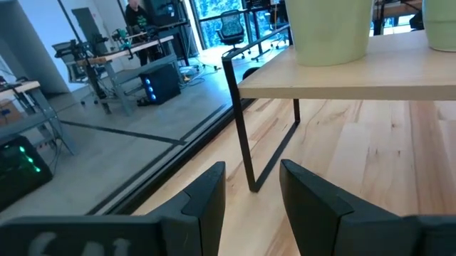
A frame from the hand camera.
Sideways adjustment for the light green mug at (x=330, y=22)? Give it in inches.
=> 3.5 to the right
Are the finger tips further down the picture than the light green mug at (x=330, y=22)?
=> yes
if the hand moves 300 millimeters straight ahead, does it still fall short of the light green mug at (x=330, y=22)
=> no
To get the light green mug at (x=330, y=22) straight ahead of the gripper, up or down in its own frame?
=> up
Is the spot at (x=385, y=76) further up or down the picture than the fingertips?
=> up
